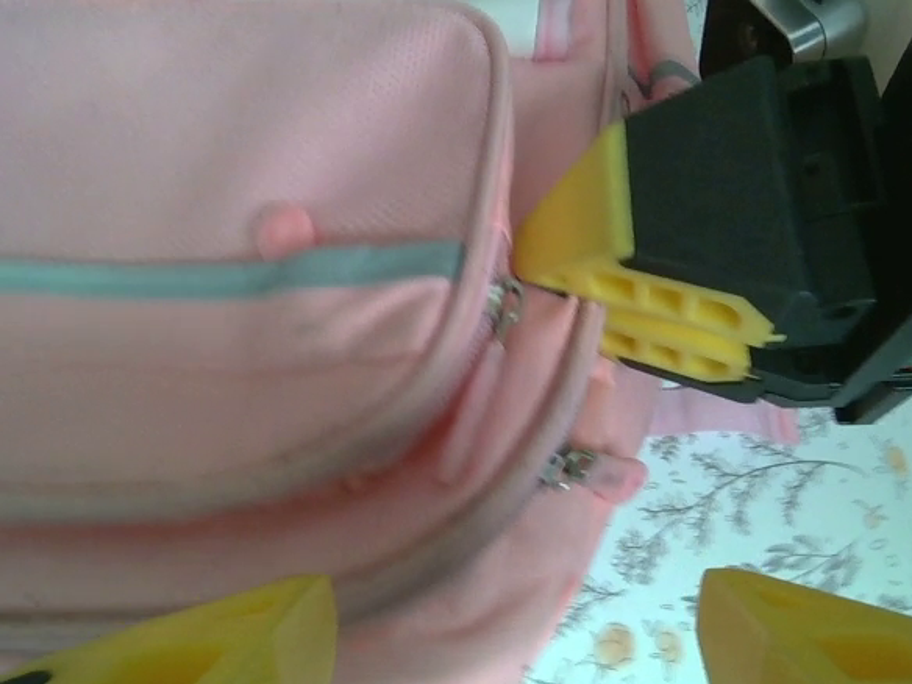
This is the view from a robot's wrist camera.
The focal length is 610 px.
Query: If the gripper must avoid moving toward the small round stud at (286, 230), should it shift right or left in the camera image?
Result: Right
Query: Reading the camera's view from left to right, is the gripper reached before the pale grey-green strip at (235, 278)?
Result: No
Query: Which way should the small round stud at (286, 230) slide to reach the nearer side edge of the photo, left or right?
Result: Left
